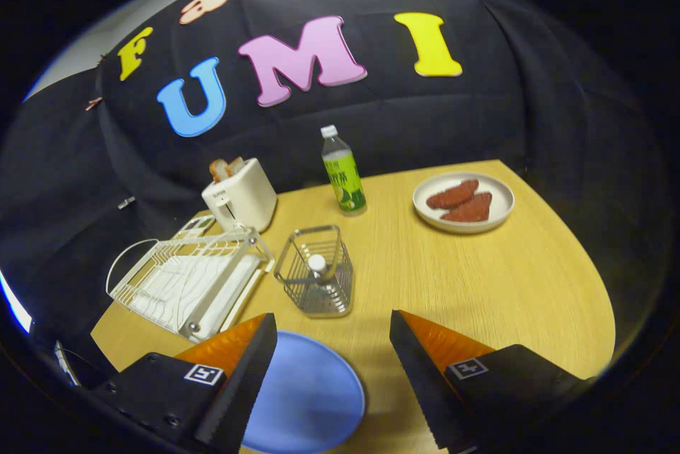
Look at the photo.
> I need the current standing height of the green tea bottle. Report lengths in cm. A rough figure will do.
19 cm
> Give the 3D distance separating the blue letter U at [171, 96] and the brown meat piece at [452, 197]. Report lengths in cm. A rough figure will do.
97 cm
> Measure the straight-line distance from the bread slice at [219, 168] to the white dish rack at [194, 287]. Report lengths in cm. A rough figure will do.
34 cm
